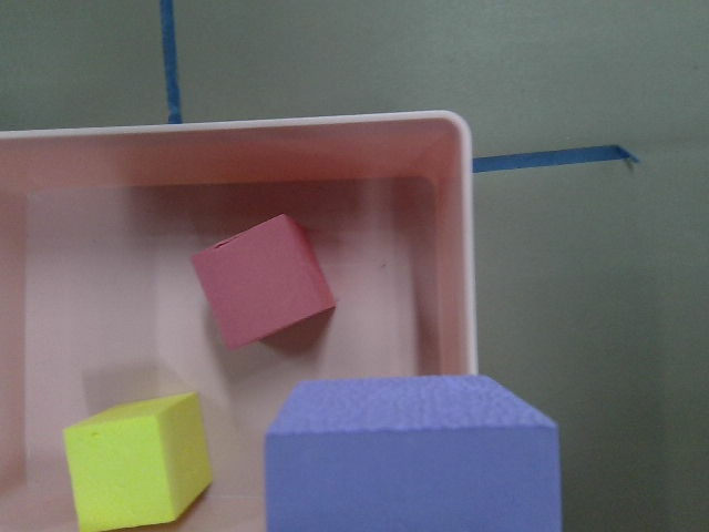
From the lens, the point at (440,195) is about 33.5 cm away.
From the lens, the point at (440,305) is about 34.9 cm away.
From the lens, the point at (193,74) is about 37.7 cm away.
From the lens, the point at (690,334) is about 33.7 cm away.
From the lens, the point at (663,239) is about 34.1 cm away.
